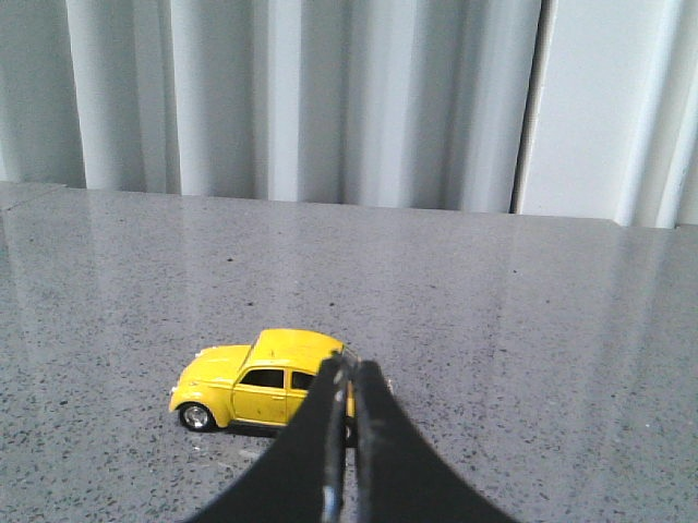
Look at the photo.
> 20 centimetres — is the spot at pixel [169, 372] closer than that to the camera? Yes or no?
no
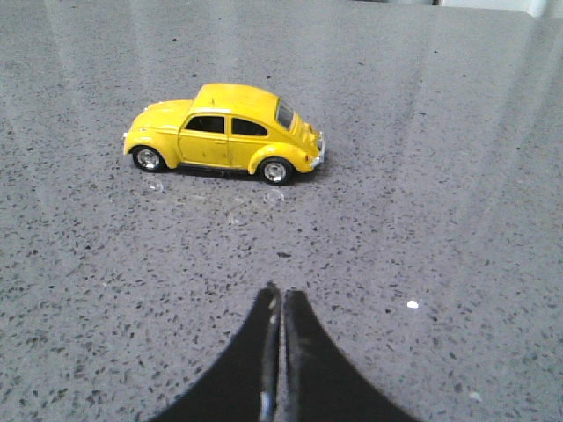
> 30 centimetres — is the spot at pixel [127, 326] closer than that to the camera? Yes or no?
yes
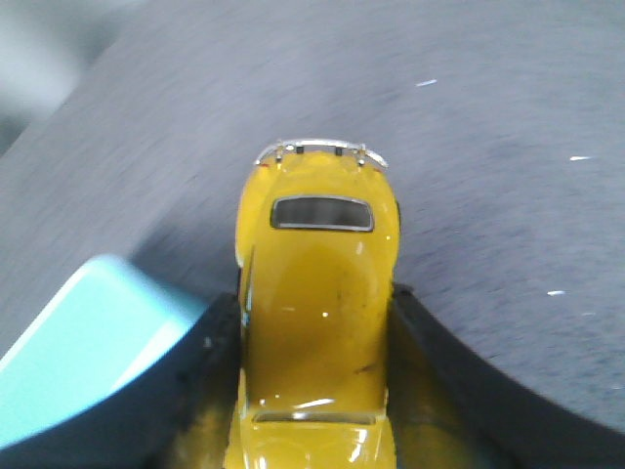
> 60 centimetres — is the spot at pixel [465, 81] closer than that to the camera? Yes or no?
yes
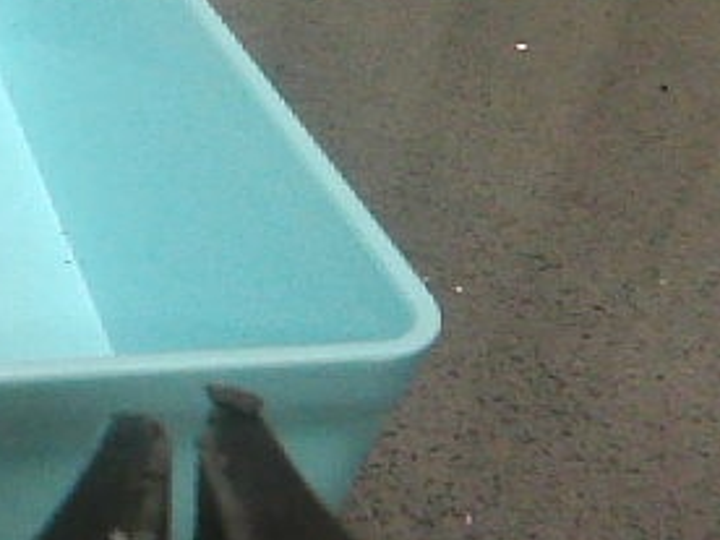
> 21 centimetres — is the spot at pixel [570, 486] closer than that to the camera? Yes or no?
no
